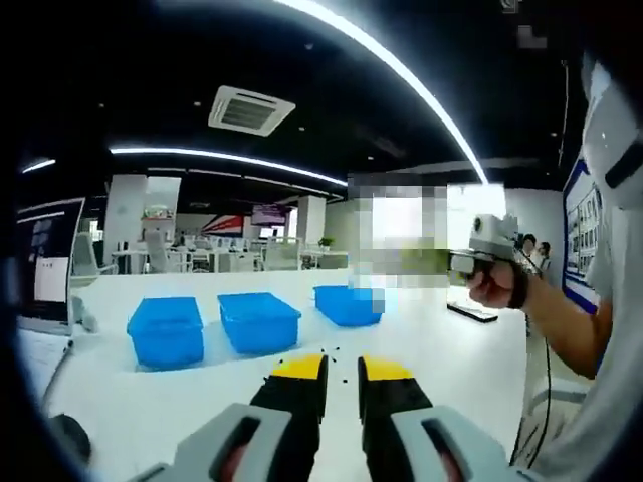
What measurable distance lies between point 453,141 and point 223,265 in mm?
4285

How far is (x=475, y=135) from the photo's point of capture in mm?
2279

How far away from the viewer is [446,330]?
0.405 m

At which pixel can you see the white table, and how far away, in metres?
(442, 351), 0.311 metres

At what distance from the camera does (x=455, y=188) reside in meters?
4.202

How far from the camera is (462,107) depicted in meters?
1.774

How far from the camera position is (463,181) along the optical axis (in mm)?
3936

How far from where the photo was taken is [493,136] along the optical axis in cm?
214.3

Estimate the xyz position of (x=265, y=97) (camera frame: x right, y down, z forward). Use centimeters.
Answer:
(-76.4, -175.1, 167.1)

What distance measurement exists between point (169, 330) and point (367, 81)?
8.293 ft

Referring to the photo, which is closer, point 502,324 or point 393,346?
point 393,346

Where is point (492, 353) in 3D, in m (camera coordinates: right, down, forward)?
(0.278, 0.166, 0.275)

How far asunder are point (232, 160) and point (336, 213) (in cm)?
305.7

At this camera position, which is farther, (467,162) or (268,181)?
(268,181)

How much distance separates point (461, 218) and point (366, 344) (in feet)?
15.938

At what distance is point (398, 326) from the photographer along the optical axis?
0.437 metres

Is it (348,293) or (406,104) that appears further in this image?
(406,104)

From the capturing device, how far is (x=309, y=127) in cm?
262.3
